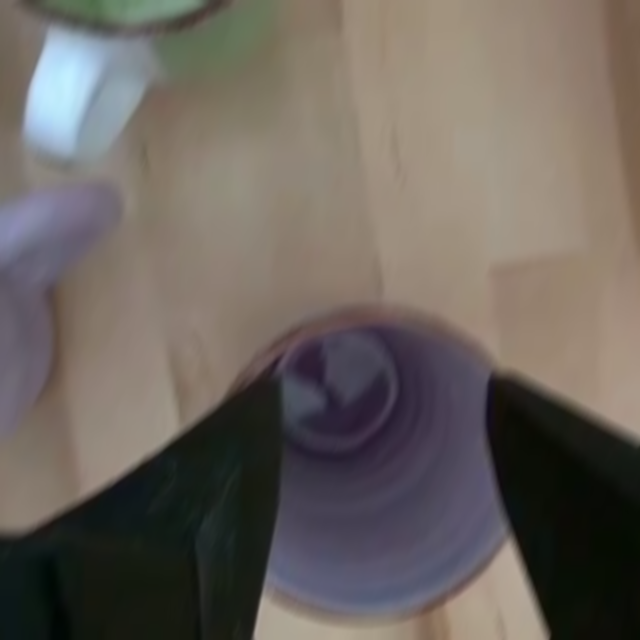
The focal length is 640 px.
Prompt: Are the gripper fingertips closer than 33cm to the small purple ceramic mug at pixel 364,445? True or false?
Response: true

